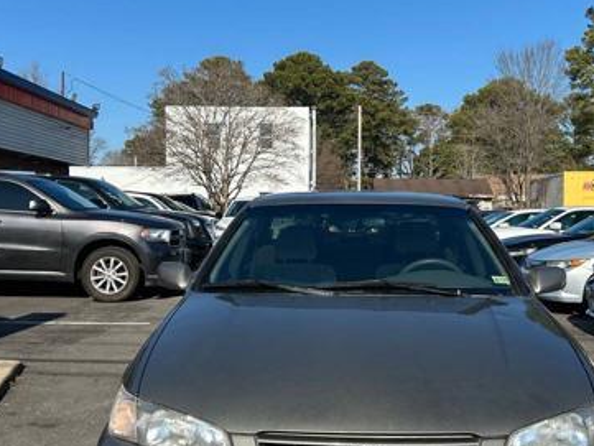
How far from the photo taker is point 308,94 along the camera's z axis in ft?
225

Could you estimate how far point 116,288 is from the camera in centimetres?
1042

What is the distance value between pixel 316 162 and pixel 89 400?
4764 cm

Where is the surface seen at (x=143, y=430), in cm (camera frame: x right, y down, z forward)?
(-52, 71, 258)

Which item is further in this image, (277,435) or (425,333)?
(425,333)

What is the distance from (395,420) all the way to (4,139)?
2146 centimetres

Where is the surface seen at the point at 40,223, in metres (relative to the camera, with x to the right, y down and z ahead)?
(-3.43, 0.01, 10.30)

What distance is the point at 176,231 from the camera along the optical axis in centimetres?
1087

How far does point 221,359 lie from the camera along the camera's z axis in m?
2.77

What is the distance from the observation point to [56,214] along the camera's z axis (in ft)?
34.0

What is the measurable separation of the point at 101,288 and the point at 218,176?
29198mm

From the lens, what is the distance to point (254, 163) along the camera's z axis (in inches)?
1595

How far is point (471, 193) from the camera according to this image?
6493 centimetres

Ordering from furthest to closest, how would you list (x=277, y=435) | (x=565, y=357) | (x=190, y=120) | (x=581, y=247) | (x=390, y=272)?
(x=190, y=120), (x=581, y=247), (x=390, y=272), (x=565, y=357), (x=277, y=435)

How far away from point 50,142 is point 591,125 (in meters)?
28.9

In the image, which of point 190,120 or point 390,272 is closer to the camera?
point 390,272

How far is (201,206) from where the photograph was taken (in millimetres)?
26143

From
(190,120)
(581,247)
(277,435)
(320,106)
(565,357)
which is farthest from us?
(320,106)

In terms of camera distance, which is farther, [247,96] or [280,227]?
[247,96]

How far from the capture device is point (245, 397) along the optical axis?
253 centimetres

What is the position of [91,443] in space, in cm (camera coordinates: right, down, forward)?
(-121, 130, 449)

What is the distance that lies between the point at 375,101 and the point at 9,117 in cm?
5881

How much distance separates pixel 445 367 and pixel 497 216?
2125 centimetres
